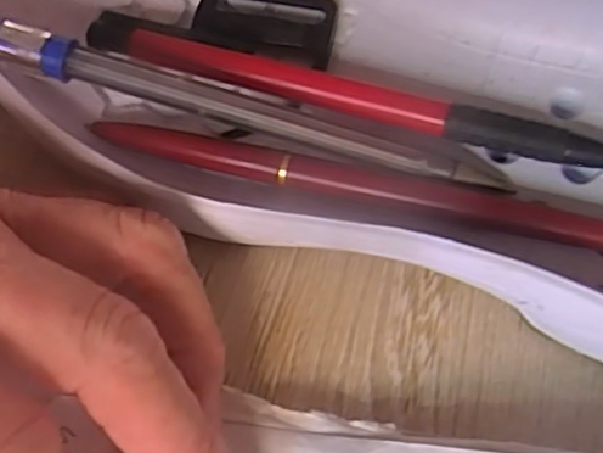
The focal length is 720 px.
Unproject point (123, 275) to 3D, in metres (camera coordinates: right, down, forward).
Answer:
(-0.039, 0.011, 0.157)

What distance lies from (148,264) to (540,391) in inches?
4.03

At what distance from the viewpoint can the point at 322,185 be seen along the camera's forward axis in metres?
0.174

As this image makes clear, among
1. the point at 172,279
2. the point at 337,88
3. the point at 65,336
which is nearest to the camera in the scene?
the point at 65,336

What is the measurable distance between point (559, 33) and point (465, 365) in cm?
8.7

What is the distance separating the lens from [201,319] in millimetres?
162

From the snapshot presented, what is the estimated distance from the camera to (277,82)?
0.596ft

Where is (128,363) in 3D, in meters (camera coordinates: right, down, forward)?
(-0.034, 0.027, 0.140)

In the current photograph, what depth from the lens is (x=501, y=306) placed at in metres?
0.187

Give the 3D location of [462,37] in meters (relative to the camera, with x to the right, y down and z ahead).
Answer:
(0.043, -0.050, 0.189)

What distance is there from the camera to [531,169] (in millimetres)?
176

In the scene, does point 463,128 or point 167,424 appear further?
point 463,128

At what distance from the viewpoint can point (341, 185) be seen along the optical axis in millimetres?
173

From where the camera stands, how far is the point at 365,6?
0.200 metres

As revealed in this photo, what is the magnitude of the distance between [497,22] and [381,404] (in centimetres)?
10.2

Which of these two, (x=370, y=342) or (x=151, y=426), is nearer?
(x=151, y=426)

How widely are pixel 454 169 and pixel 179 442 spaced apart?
0.088 metres

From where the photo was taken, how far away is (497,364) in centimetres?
18.3

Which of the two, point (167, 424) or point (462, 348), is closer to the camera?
point (167, 424)

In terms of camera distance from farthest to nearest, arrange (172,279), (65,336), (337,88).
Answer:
(337,88)
(172,279)
(65,336)

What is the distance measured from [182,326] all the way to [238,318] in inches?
1.16

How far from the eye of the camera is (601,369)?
182mm

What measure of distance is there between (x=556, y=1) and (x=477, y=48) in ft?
0.074
